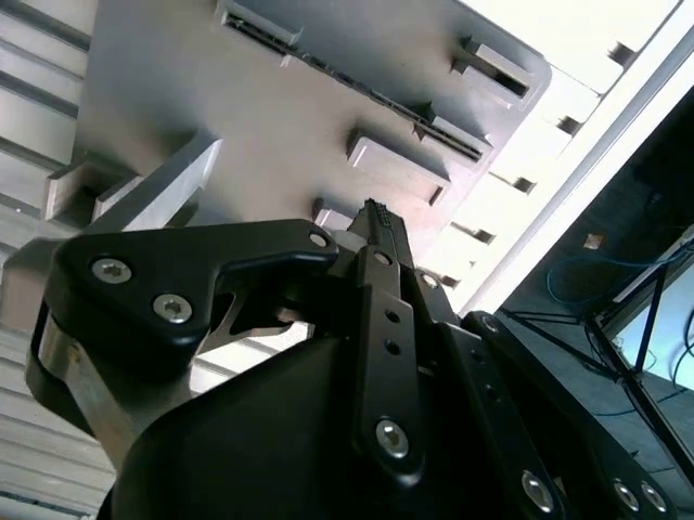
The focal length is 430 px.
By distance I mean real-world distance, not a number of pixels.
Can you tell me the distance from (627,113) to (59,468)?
0.569 metres

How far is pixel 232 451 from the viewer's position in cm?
6.1

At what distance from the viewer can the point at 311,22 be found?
207 millimetres

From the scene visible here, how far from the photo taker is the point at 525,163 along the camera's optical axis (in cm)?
24.5

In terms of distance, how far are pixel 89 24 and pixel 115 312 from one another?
0.709 ft

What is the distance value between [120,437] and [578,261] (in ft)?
4.483

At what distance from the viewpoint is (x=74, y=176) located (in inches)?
9.10

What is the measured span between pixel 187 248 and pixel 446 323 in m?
0.063

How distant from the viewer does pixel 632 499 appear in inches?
3.06

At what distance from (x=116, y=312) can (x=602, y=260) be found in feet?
4.568

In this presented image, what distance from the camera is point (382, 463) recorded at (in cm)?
6.1

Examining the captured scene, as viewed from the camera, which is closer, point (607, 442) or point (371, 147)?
point (607, 442)

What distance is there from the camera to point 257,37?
190 millimetres

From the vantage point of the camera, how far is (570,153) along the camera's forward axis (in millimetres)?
241

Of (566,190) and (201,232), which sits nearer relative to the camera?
(201,232)

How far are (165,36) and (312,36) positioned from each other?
74 millimetres

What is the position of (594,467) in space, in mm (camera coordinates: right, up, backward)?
(48, -41, -82)

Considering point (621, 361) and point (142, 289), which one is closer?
point (142, 289)

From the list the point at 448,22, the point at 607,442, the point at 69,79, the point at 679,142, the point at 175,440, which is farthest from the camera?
the point at 679,142

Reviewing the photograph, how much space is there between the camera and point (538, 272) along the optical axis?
1.258 meters

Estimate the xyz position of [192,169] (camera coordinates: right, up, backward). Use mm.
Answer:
(-76, 43, -213)

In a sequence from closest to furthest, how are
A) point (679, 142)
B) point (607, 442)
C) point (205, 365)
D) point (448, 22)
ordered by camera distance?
point (607, 442)
point (448, 22)
point (205, 365)
point (679, 142)

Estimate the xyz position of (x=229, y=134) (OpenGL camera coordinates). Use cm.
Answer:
(-6.4, 6.7, -23.7)
